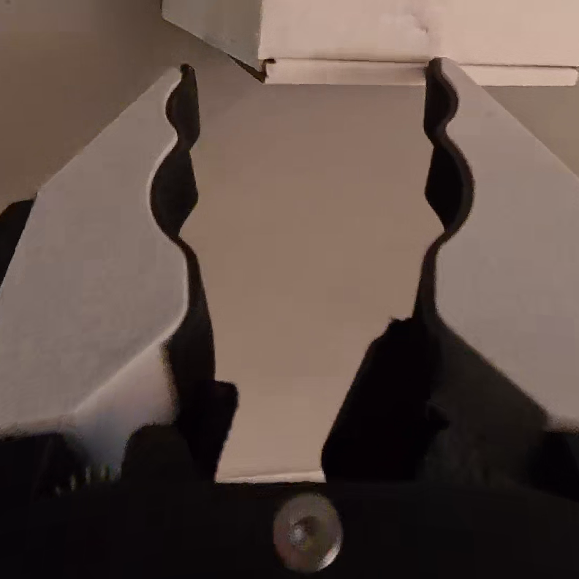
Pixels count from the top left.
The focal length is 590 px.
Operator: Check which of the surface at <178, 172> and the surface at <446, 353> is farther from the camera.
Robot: the surface at <178, 172>
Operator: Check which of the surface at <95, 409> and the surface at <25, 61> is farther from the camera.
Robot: the surface at <25, 61>
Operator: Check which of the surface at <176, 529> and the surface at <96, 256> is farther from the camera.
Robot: the surface at <96, 256>
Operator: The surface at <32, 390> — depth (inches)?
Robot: 2.8 inches
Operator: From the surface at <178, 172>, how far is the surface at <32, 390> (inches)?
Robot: 1.7 inches
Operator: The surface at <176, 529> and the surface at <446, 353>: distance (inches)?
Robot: 1.4 inches
